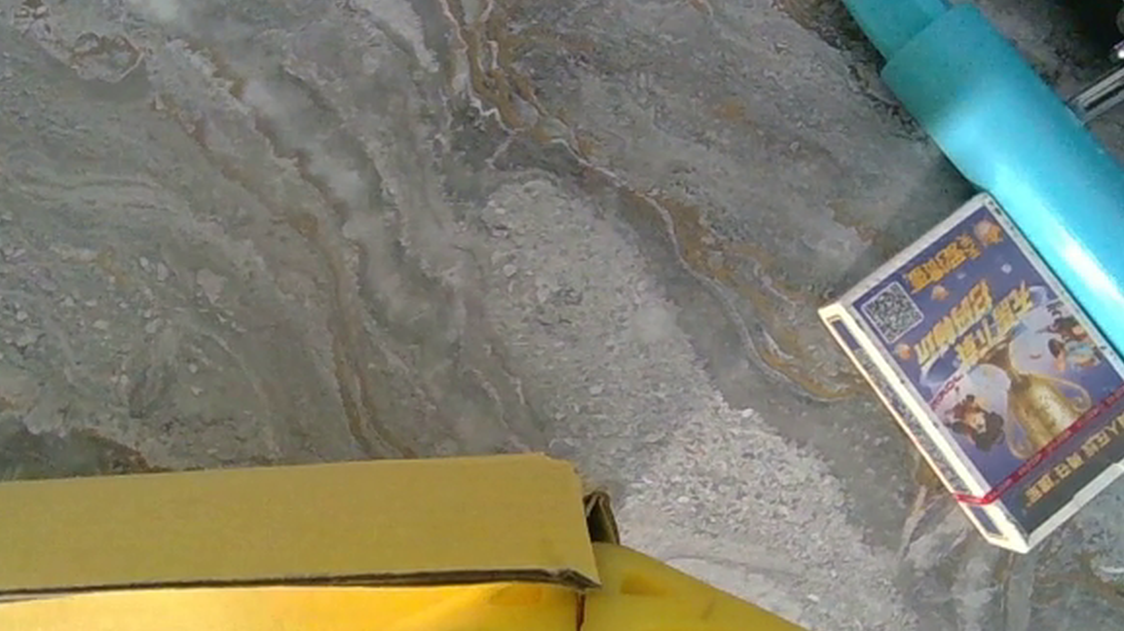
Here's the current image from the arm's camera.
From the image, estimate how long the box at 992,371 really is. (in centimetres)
I'd say 8.8 cm.
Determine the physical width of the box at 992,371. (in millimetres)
About 62 mm, judging by the image.
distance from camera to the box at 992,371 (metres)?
0.220 m.
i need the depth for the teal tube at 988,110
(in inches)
The depth is 8.7 in.
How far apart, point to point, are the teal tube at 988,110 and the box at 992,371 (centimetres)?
It's about 7.6 cm.
